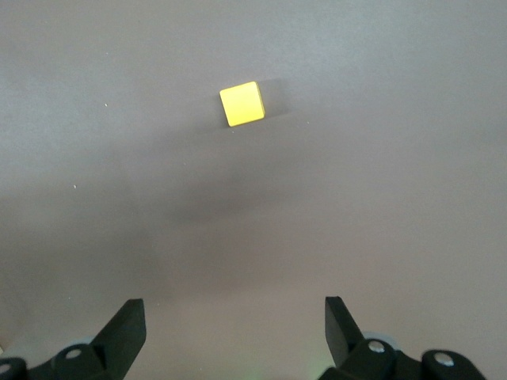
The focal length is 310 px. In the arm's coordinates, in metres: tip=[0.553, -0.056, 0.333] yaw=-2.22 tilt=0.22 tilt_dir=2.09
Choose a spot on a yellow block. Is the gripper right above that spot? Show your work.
Yellow block: pixel (242, 100)
Spot straight below the gripper: (264, 161)
Offset right in the image ≈ -0.029 m
Offset up in the image ≈ 0.094 m
Image right, in the arm's axes = (cos(yaw), sin(yaw)) = (cos(-2.22), sin(-2.22)) = (-0.605, -0.797)
Image up, in the arm's axes = (-sin(yaw), cos(yaw)) = (0.797, -0.605)
Move = offset right × image right + offset up × image up = -0.029 × (-0.605, -0.797) + 0.094 × (0.797, -0.605) = (0.092, -0.034) m
Goal = tip + move = (0.553, -0.056) + (0.092, -0.034) = (0.645, -0.090) m
Length of the move = √(0.092² + (-0.034)²) = 0.098 m
Lined up (within 0.02 m)? 0.098 ≥ 0.02, so no
